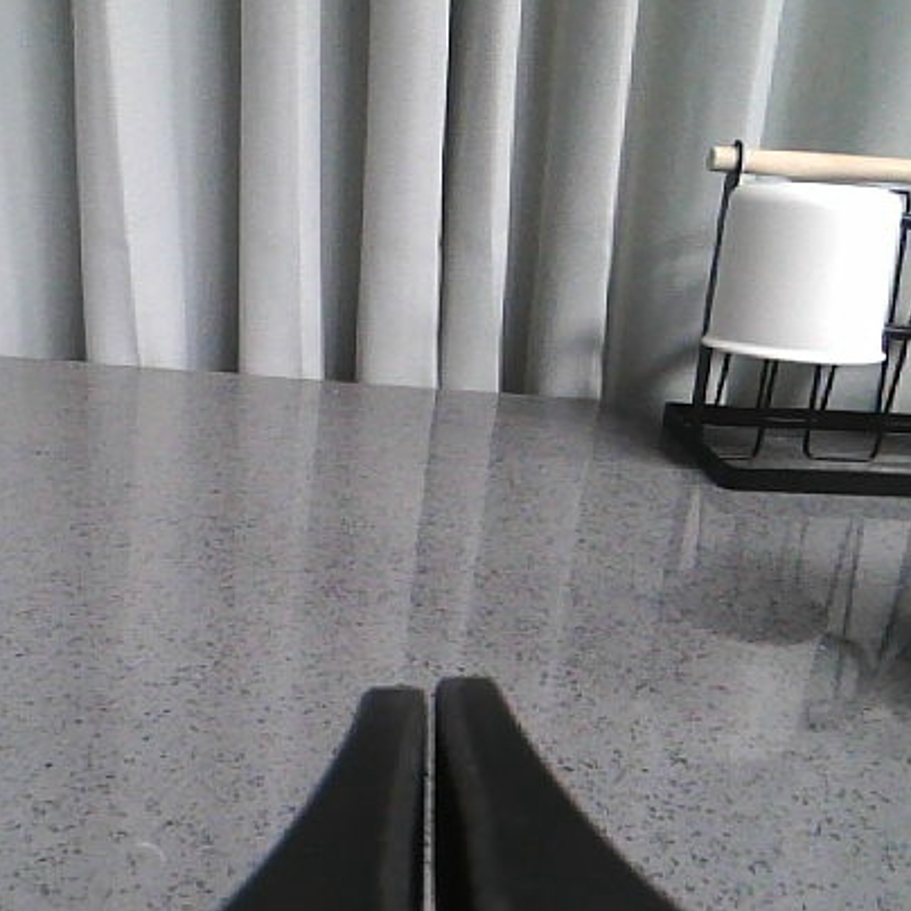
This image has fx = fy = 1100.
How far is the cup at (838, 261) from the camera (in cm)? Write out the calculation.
Physical size ≈ 9.0 cm
Edge pixels: (827, 365), (847, 185)
Size in the image = √((847 − 827)² + (365 − 185)²) = 181 px
Distance from the camera = focal length × physical size ÷ size in the image = 1100 × 9.0 ÷ 181 = 54.7 cm
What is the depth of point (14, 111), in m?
0.758
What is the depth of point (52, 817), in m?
0.303
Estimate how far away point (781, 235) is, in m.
0.571
